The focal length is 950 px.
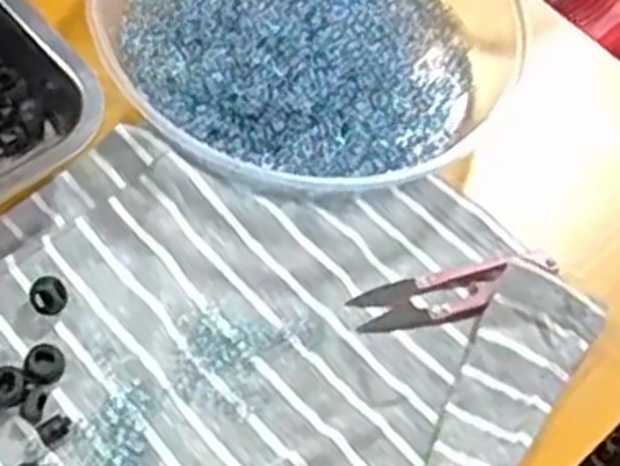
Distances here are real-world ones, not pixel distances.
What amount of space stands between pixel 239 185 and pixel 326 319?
79 mm

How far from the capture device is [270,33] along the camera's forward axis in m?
0.479

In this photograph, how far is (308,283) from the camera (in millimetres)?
461

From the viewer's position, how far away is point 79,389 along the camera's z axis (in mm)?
414

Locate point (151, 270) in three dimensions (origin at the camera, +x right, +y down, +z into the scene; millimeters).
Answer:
(-75, 18, 447)

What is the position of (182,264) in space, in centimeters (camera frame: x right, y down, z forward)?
(-6.1, 1.5, 45.3)

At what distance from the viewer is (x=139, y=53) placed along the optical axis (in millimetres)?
497

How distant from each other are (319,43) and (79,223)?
0.151 meters

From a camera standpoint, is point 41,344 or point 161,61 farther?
point 161,61

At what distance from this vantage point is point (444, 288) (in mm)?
473

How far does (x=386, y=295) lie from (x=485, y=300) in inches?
1.77

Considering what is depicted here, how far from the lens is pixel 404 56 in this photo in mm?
525

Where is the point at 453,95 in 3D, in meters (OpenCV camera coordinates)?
(0.077, -0.075, 0.533)

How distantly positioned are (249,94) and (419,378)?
0.522 ft

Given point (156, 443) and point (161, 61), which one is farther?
point (161, 61)

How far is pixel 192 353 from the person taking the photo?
0.431m

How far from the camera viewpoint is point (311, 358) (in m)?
0.443

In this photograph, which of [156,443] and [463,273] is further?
[463,273]

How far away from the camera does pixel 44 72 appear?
464 mm

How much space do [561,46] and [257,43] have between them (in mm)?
199

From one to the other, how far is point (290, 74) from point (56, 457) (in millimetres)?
214
